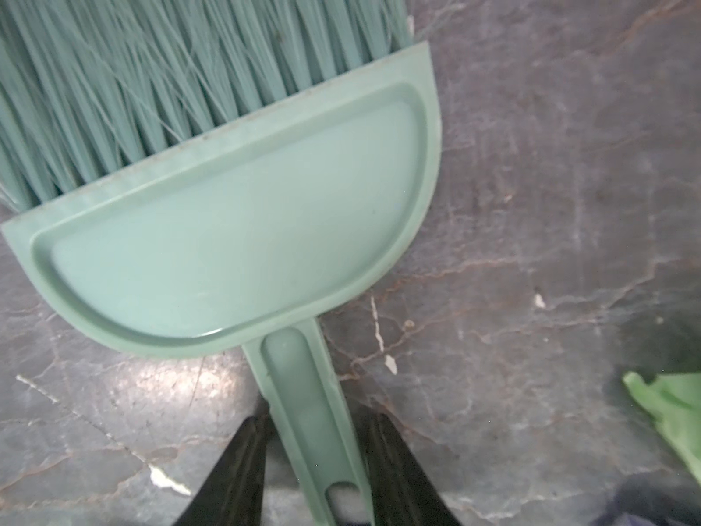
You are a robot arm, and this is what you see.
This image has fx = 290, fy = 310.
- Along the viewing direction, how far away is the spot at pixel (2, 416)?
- 8.4 centimetres
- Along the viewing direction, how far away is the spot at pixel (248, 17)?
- 7.4 centimetres
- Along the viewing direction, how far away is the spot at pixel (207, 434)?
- 9.2 centimetres
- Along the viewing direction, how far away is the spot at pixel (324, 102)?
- 7.5 centimetres
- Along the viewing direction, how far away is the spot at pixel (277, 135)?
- 7.4 centimetres
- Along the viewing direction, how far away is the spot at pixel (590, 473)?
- 10.8 centimetres
